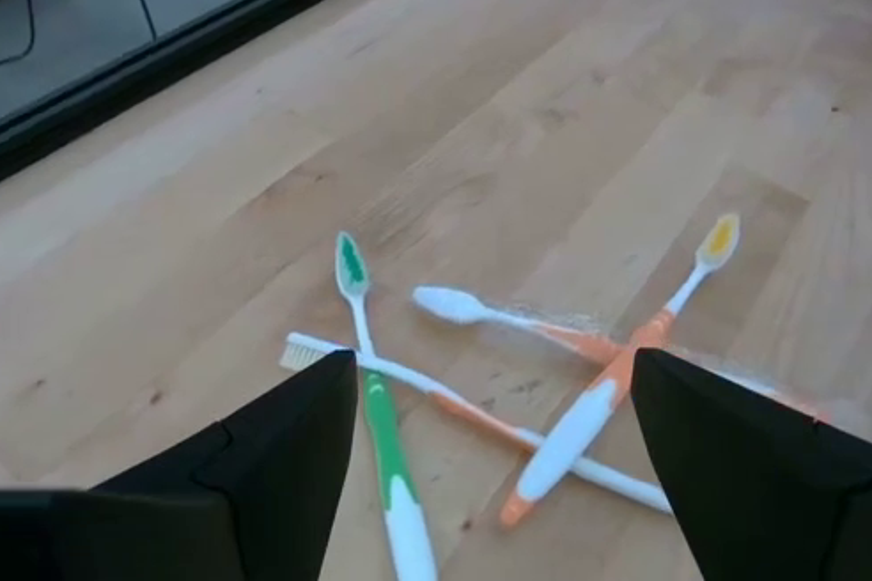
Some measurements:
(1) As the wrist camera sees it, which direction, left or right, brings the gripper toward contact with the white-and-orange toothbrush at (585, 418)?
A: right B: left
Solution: A
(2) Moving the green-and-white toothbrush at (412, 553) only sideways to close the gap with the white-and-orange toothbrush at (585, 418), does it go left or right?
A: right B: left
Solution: A
